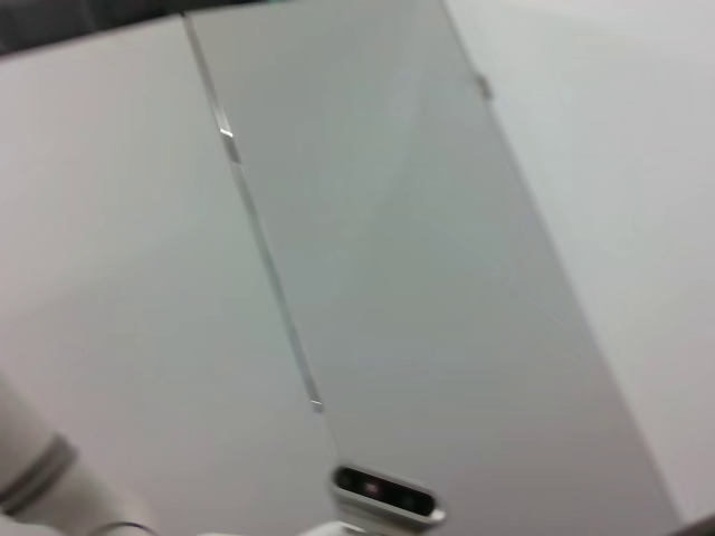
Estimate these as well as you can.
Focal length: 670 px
How far from the camera would you say point (2, 75) is?
A. 34.6 inches B. 73.5 inches
Answer: A.
How far from the camera would you say point (286, 104) is?
A. 38.1 inches B. 80.3 inches C. 168.9 inches
Answer: A.
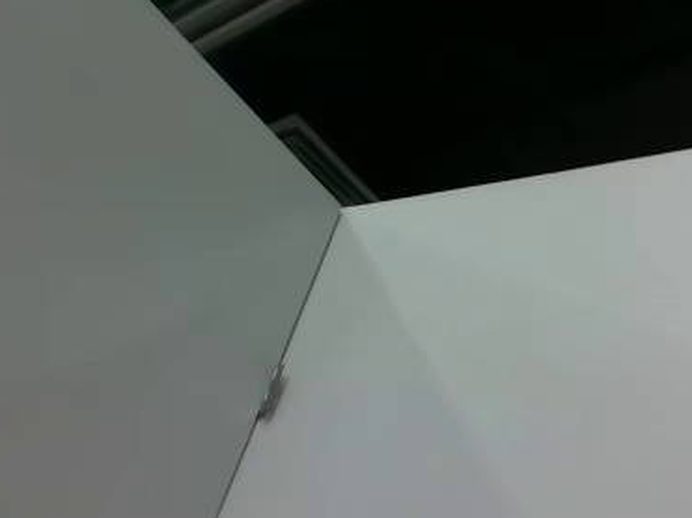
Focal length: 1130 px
How far from the camera would you say point (515, 263) is?
A. 19.7 inches B. 35.1 inches
Answer: B.
How far from the camera would you say point (512, 81) is?
A. 203.9 inches B. 108.9 inches
Answer: B.
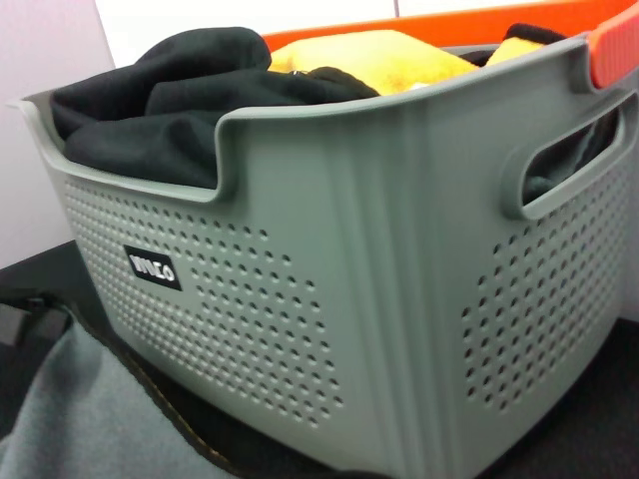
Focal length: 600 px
How far from the camera would you say point (41, 67) is?
A. 27.0 inches B. 4.1 inches C. 7.7 inches D. 14.4 inches
Answer: A.
How far from the camera would you say point (255, 386) is?
A. 12.4 inches B. 2.6 inches C. 5.7 inches
Answer: A.
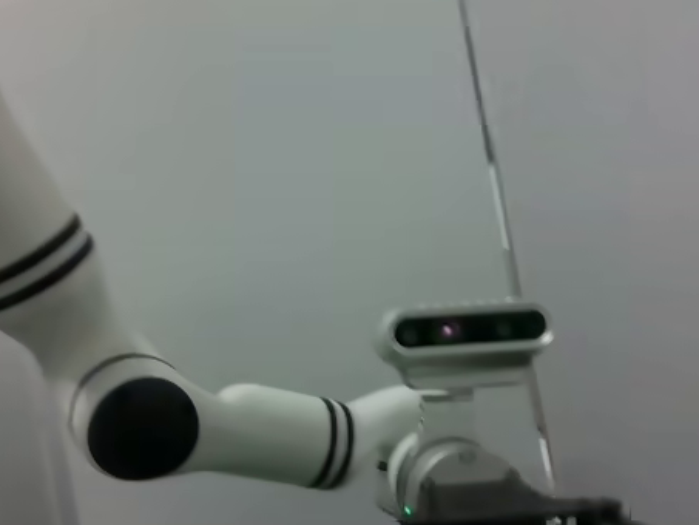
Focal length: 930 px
How far from the camera would you say point (371, 206) is?
A. 15.8 inches B. 8.7 inches C. 28.7 inches
Answer: C.
How far from the camera would you say point (204, 499) is?
A. 58.3 inches B. 6.9 inches C. 14.0 inches D. 28.6 inches
Answer: D.
